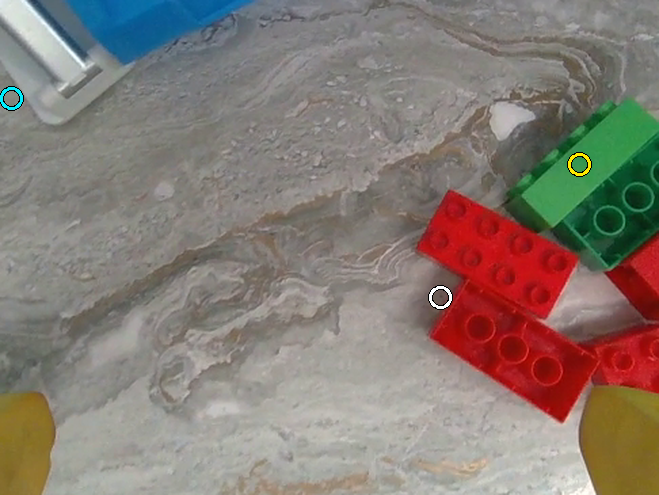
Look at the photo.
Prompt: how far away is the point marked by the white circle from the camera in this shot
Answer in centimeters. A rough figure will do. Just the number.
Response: 26

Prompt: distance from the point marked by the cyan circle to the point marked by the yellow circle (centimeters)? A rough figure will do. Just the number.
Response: 30

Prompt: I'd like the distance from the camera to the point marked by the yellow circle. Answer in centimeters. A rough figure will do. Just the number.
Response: 23

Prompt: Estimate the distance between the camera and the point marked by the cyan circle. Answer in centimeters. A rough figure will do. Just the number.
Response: 29

